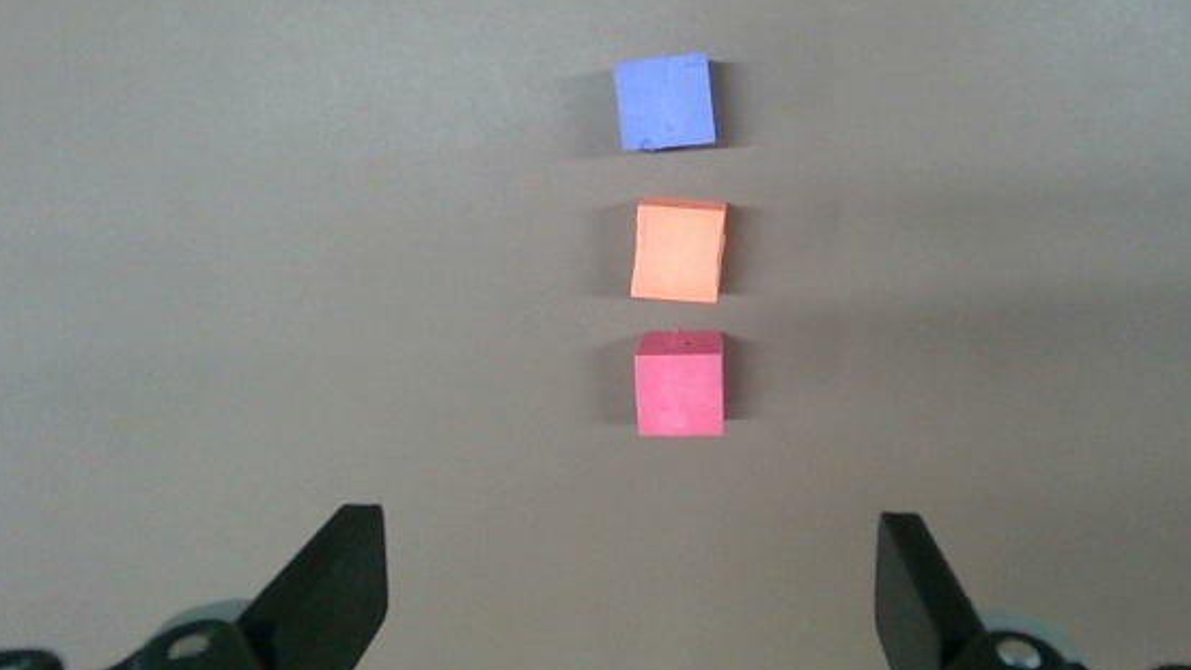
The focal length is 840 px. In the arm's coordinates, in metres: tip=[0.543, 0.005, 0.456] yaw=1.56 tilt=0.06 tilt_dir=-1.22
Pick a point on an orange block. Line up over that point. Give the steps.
Orange block: pixel (681, 233)
Where the gripper would land: (702, 271)
Error right in the image: about -0.013 m
Error up in the image: about 0.026 m
Image right, in the arm's axes = (cos(yaw), sin(yaw)) = (cos(1.56), sin(1.56)) = (0.011, 1.000)
Image up, in the arm's axes = (-sin(yaw), cos(yaw)) = (-1.000, 0.011)
Move = error right * image right + error up * image up = -0.013 * (0.011, 1.000) + 0.026 * (-1.000, 0.011) = (-0.026, -0.013) m
Goal = tip + move = (0.543, 0.005) + (-0.026, -0.013) = (0.517, -0.008) m
Distance to move = sqrt((-0.026)^2 + (-0.013)^2) = 0.029 m
Lined up to begin with (within 0.02 m)? 0.029 >= 0.02, so no
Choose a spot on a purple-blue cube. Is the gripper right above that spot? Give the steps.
Purple-blue cube: pixel (662, 93)
Where the gripper would land: (702, 271)
Error right in the image: about -0.024 m
Error up in the image: about 0.119 m
Image right, in the arm's axes = (cos(yaw), sin(yaw)) = (cos(1.56), sin(1.56)) = (0.011, 1.000)
Image up, in the arm's axes = (-sin(yaw), cos(yaw)) = (-1.000, 0.011)
Move = error right * image right + error up * image up = -0.024 * (0.011, 1.000) + 0.119 * (-1.000, 0.011) = (-0.119, -0.023) m
Goal = tip + move = (0.543, 0.005) + (-0.119, -0.023) = (0.424, -0.018) m
Distance to move = sqrt((-0.119)^2 + (-0.023)^2) = 0.121 m
Lined up (within 0.02 m)? 0.121 >= 0.02, so no
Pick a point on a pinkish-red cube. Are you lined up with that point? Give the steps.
Pinkish-red cube: pixel (681, 401)
Where the gripper would land: (702, 271)
Error right in the image: about -0.016 m
Error up in the image: about -0.091 m
Image right, in the arm's axes = (cos(yaw), sin(yaw)) = (cos(1.56), sin(1.56)) = (0.011, 1.000)
Image up, in the arm's axes = (-sin(yaw), cos(yaw)) = (-1.000, 0.011)
Move = error right * image right + error up * image up = -0.016 * (0.011, 1.000) + (-0.091) * (-1.000, 0.011) = (0.091, -0.017) m
Goal = tip + move = (0.543, 0.005) + (0.091, -0.017) = (0.634, -0.012) m
Distance to move = sqrt(0.091^2 + (-0.017)^2) = 0.093 m
Lined up (within 0.02 m)? 0.093 >= 0.02, so no
